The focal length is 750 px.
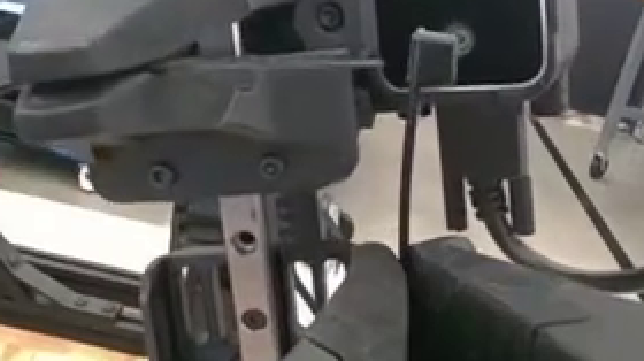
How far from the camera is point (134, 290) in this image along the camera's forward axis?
557 mm

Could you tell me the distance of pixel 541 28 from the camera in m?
0.175

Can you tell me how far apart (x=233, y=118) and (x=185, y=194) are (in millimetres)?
25

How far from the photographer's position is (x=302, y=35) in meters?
0.173

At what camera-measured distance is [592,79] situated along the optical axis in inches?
167.37

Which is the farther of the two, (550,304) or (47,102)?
(47,102)

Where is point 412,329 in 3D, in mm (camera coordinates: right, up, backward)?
(11, -17, -88)

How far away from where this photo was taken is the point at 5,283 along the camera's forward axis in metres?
0.507

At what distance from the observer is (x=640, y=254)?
296.6cm

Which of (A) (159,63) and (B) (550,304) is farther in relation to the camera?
(A) (159,63)

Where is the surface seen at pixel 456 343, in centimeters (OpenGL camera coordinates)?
(1.4, -1.7, -7.7)

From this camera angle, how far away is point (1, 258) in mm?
504

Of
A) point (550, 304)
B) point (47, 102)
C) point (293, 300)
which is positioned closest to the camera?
point (550, 304)

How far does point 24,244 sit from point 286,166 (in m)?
0.485

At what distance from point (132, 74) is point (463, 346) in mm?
107

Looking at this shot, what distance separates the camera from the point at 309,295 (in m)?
0.201

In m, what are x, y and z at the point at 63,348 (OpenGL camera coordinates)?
(-0.175, -0.113, -0.508)

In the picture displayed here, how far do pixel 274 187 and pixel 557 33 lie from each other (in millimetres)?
78

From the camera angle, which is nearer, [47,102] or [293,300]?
[47,102]

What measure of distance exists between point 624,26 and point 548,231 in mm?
1798

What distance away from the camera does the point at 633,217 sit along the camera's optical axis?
129.80 inches

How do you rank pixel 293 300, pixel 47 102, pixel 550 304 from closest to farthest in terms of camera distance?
pixel 550 304, pixel 47 102, pixel 293 300
